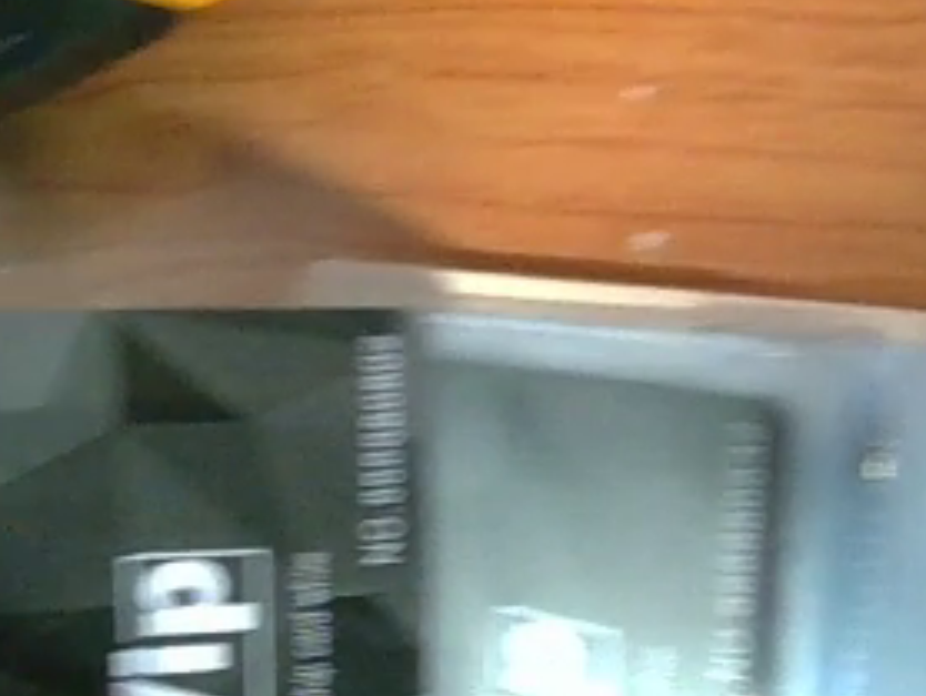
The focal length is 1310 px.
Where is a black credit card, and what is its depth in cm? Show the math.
Pixel: (181, 487)
Endpoints: (5, 667), (421, 644)
Apparent size = √((421 - 5)² + (667 - 644)²) = 417 px
Real size ≈ 4.7 cm
Distance = focal length · real size / apparent size = 1310 · 4.7 / 417 = 14.8 cm
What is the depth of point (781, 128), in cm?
13.9
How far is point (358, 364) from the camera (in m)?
0.151
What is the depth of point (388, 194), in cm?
16.7
